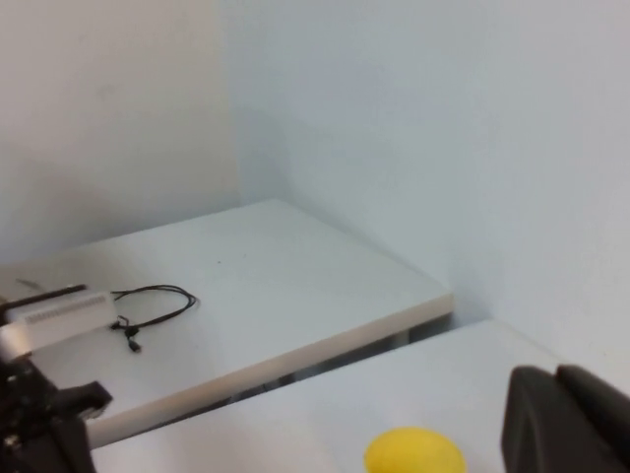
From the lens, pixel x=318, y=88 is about 1128 millimeters away.
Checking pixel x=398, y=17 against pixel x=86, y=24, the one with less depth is pixel x=398, y=17.
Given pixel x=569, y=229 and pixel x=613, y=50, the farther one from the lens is pixel x=569, y=229.
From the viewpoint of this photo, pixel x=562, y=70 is 647 millimeters away.
